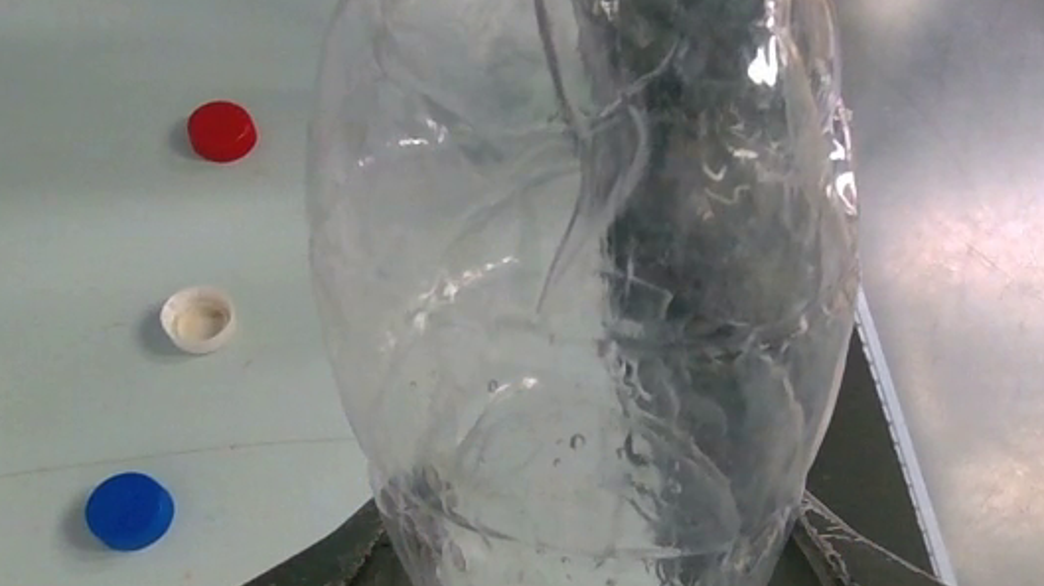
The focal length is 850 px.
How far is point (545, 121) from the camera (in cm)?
7.6
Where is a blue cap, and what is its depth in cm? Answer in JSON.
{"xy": [131, 506], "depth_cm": 33.8}
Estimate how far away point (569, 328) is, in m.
0.080
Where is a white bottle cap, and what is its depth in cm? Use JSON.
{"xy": [200, 318], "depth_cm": 38.9}
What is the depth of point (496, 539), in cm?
8.9
